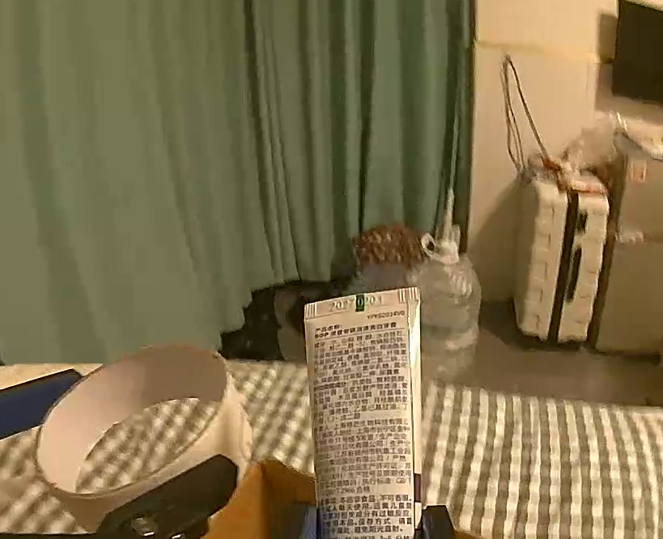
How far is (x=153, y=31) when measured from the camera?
4.391ft

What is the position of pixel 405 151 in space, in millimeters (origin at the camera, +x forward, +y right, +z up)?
(2240, 328, 550)

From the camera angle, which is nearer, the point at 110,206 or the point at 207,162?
the point at 110,206

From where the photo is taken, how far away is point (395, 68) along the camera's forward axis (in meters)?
2.09

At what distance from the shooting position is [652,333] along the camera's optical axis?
1683mm

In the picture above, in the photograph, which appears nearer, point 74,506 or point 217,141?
point 74,506

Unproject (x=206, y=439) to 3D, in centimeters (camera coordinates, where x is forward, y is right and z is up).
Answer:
(15.1, -4.1, -5.3)

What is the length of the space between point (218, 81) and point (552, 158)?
4.389 ft

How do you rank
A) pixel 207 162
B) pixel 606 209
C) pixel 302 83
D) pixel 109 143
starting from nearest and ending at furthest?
pixel 109 143
pixel 606 209
pixel 207 162
pixel 302 83

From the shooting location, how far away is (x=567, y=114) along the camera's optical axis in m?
1.87

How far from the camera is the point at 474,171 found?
82.00 inches

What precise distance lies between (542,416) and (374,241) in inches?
70.79

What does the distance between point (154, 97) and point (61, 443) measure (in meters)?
1.41

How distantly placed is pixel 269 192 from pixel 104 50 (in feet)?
3.87

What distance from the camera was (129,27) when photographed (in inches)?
48.30

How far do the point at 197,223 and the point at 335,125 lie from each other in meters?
0.84

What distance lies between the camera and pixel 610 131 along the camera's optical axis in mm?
1778

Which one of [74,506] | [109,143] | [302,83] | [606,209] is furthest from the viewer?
[302,83]

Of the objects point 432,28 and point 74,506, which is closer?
point 74,506

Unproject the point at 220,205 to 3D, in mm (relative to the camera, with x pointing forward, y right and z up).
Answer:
(1903, -426, 257)

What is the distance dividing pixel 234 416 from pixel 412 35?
2173 mm

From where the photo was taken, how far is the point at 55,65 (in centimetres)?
98.0

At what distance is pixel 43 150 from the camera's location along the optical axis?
0.99 metres
